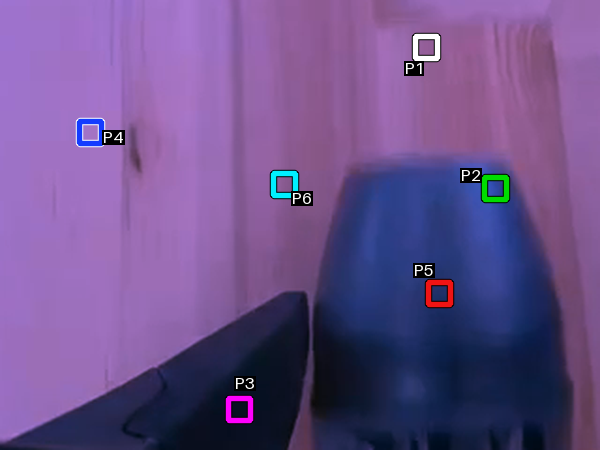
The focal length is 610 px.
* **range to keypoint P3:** 7.6 cm
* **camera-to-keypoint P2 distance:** 10.2 cm
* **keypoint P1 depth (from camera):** 14.6 cm
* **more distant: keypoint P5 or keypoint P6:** Keypoint P6
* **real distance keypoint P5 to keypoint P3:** 3.7 cm
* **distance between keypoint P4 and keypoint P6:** 4.8 cm
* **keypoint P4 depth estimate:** 15.6 cm
